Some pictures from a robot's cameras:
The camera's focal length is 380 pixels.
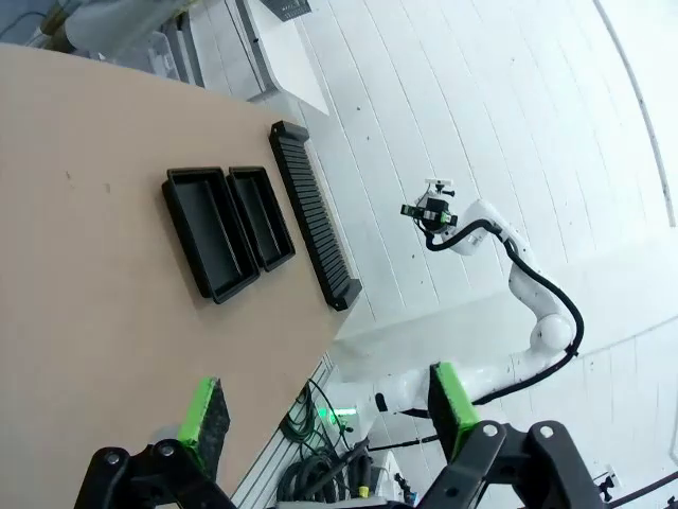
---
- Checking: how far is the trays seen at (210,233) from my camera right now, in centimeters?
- 55 centimeters.
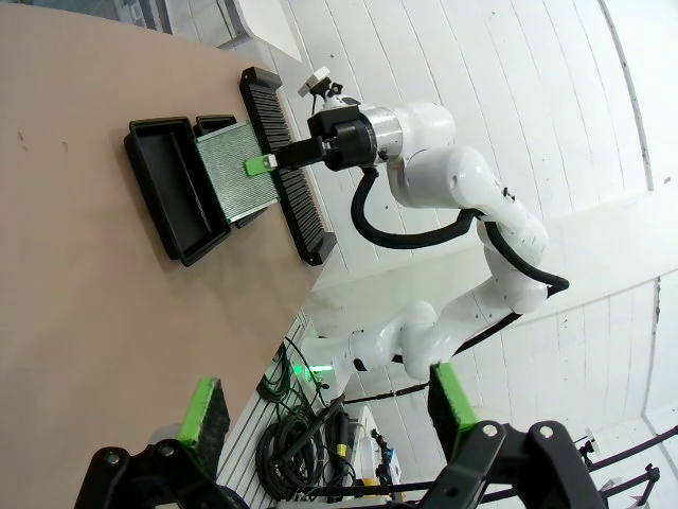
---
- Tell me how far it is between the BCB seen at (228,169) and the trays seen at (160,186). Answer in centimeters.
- 9 centimeters.
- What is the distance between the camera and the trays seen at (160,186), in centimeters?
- 45 centimeters.
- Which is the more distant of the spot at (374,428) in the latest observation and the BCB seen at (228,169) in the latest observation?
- The spot at (374,428) in the latest observation.
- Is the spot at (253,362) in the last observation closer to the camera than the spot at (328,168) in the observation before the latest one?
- Yes.
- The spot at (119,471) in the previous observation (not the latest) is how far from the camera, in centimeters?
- 8 centimeters.
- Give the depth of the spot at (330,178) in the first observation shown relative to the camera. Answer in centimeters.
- 209 centimeters.
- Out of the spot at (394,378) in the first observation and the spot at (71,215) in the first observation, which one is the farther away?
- The spot at (394,378) in the first observation.
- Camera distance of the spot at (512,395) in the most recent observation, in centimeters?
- 238 centimeters.
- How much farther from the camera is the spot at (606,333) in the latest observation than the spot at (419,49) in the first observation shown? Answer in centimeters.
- 28 centimeters.
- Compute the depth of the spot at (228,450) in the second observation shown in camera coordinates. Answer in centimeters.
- 66 centimeters.
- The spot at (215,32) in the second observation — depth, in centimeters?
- 189 centimeters.
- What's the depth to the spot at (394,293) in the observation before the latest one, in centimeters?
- 213 centimeters.
